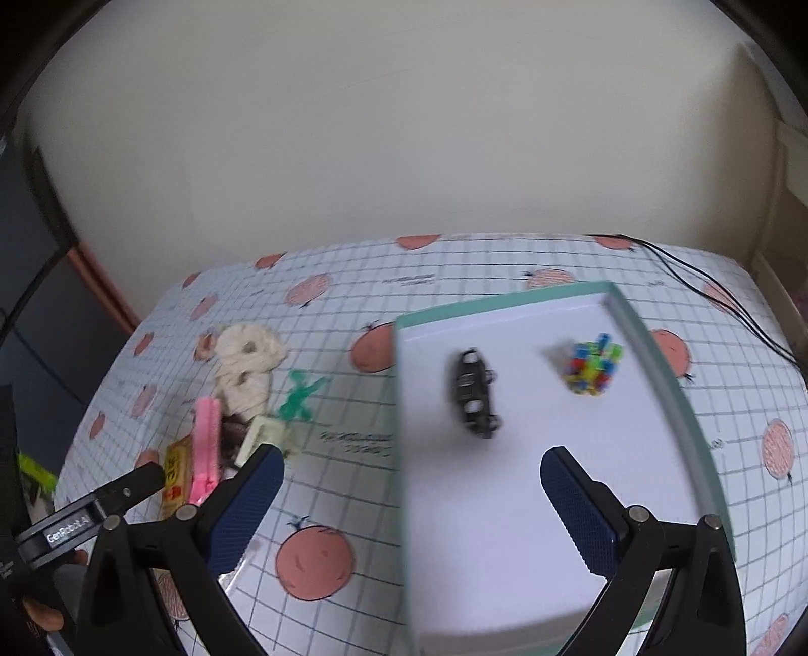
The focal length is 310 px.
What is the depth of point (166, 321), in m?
0.52
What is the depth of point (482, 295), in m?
0.34
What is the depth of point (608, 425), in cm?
20.6
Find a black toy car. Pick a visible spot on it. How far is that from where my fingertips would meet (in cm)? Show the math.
Where the fingertips would meet: pixel (411, 441), depth ≈ 12.9 cm
Black toy car: pixel (473, 394), depth ≈ 22.1 cm
Ahead = object depth - fingertip depth = 22.1 - 12.9 = 9.2 cm
Right of the fingertips ≈ 4.6 cm
Down from the fingertips ≈ -0.9 cm
Distance = √(ahead² + right² + down²) = √(9.2² + 4.6² + (-0.9)²) = 10.3 cm
